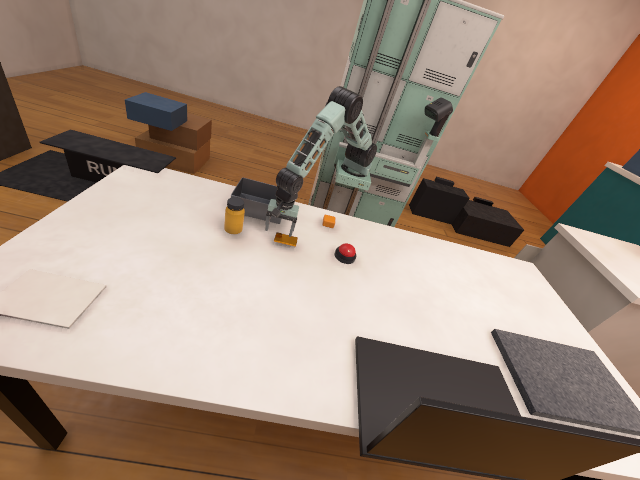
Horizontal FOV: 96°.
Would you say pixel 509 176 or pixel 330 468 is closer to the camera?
pixel 330 468

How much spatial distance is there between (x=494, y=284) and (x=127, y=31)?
559.1 cm

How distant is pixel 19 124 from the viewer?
235.6cm

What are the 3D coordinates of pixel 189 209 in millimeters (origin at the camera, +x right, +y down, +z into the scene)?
(-527, -123, 1155)

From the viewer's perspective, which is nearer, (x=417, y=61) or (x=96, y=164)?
(x=417, y=61)

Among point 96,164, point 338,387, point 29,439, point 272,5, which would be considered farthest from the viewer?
point 272,5

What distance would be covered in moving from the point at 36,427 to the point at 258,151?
10.585 ft

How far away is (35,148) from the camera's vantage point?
2.520m

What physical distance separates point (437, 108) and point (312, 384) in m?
1.218

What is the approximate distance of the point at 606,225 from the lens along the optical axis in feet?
10.003

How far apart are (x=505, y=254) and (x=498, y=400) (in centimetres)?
290.1

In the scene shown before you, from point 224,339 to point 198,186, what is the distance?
0.788 meters

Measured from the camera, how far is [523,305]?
1234 millimetres

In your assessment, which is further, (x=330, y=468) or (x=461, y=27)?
(x=330, y=468)

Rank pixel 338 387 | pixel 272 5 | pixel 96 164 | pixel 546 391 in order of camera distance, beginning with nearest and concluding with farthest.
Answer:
pixel 338 387 → pixel 546 391 → pixel 96 164 → pixel 272 5

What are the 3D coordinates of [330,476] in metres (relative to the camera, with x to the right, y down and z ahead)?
(0.046, 1.040, 1.258)

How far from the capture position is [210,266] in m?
0.955

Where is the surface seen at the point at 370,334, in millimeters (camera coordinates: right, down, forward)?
(160, 300, 909)

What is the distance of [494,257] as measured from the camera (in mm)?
1490

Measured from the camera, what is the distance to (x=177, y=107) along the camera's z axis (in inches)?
100.38

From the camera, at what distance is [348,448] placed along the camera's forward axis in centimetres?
135.9

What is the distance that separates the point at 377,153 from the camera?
1.498 m

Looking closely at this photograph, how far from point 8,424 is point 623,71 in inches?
265.02
